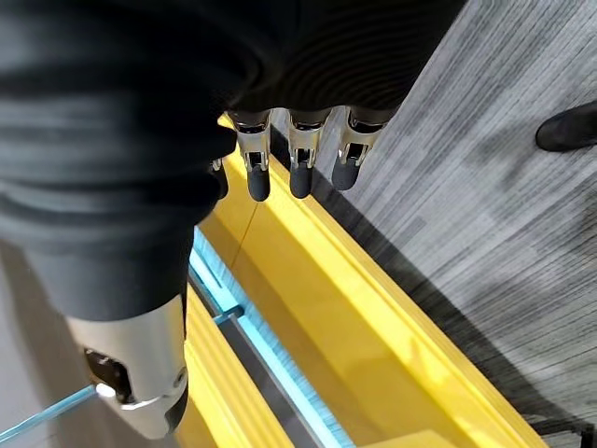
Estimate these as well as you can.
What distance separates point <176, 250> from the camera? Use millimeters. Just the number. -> 65
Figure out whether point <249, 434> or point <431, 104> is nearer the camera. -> point <249, 434>
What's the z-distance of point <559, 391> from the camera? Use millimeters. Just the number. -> 575
